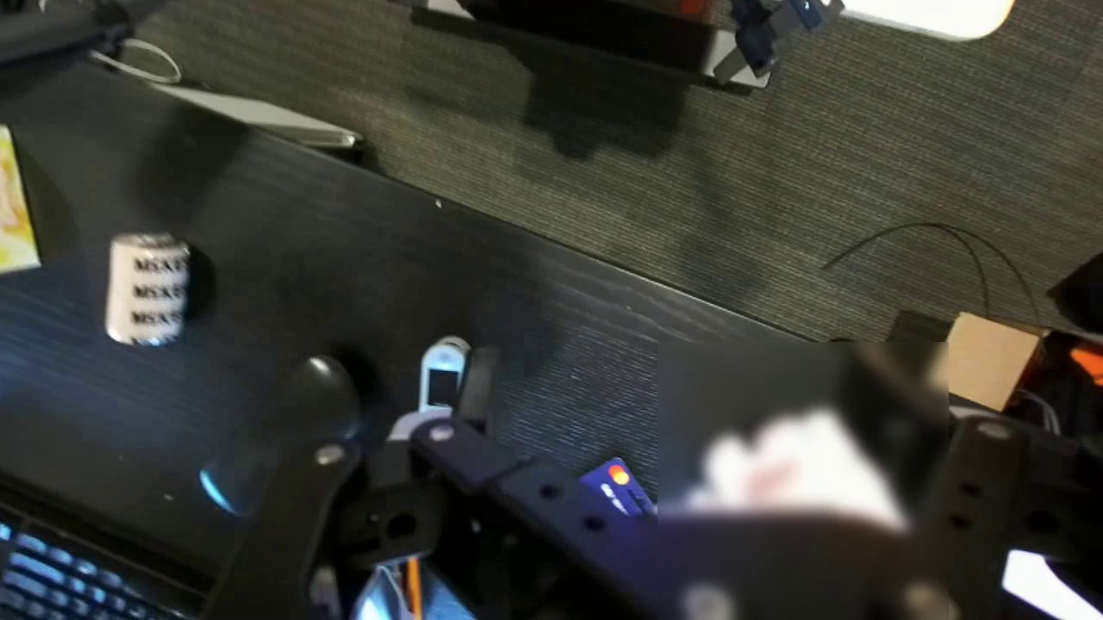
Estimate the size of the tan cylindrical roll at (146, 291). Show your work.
Physical size ≈ 8.5 cm
Edge pixels: (143, 344), (151, 234)
Size in pixels = √((151 - 143)² + (344 - 234)²) = 110 px
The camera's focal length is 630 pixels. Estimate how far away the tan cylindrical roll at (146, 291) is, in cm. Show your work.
Depth = focal length × physical size / size in pixels = 630 × 8.5 / 110 = 48.7 cm
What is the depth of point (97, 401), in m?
0.556
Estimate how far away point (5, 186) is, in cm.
50.1
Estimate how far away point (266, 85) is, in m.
1.257
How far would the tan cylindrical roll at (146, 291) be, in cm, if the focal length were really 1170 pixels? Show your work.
Depth = focal length × physical size / size in pixels = 1170 × 8.5 / 110 = 90.4 cm
